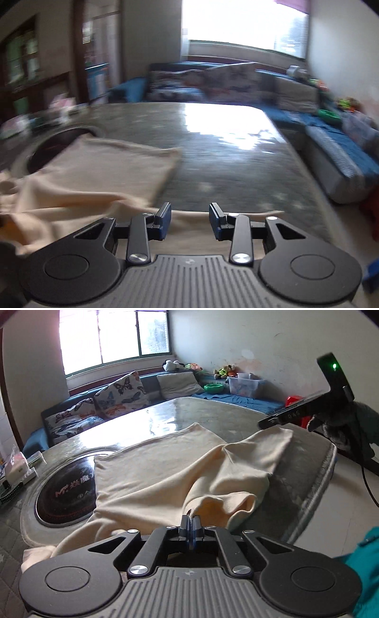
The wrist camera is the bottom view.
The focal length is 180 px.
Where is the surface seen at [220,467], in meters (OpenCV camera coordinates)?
(0.045, -0.015, 0.257)

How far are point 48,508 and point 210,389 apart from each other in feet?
7.47

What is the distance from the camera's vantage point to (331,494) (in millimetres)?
1146

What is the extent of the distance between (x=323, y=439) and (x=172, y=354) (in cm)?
339.8

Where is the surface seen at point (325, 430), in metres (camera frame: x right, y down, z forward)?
(0.239, -0.083, 0.234)

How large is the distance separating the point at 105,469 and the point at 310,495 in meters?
0.39

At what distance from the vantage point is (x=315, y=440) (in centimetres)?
39.5

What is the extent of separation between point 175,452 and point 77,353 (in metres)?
2.92

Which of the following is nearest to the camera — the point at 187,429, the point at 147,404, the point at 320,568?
the point at 320,568

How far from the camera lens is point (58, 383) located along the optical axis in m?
1.40

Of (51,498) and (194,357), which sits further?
(194,357)

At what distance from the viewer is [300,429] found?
18.03 inches

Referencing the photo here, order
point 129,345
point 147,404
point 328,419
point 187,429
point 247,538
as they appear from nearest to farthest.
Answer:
point 247,538 → point 328,419 → point 187,429 → point 147,404 → point 129,345

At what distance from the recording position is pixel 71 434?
1.38m

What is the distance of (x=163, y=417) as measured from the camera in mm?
583

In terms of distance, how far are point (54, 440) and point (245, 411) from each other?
1726 mm

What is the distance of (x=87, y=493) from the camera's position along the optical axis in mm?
291

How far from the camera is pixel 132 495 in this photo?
22.2 centimetres

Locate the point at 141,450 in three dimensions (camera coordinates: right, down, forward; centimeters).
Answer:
(-11.2, -6.2, 39.1)

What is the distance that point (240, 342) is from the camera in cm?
179.6

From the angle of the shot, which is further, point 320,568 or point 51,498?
point 51,498

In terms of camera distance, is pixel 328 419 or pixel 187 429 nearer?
pixel 328 419

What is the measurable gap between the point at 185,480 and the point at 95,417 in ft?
5.94
